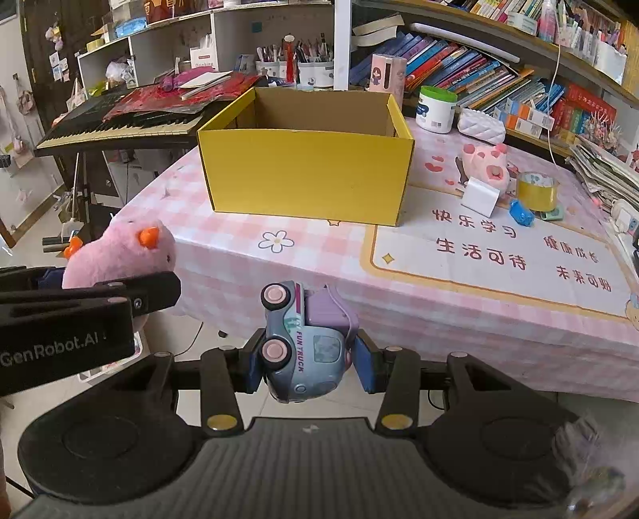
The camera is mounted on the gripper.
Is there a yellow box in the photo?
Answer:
Yes, there is an open yellow box.
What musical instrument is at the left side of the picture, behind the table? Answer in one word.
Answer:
Keyboard
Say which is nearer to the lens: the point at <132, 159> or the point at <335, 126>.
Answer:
the point at <335, 126>
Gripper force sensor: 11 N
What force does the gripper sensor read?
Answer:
11 N
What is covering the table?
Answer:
The table is covered with a pink and white checked tablecloth.
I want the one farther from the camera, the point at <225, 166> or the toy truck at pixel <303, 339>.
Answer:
the point at <225, 166>
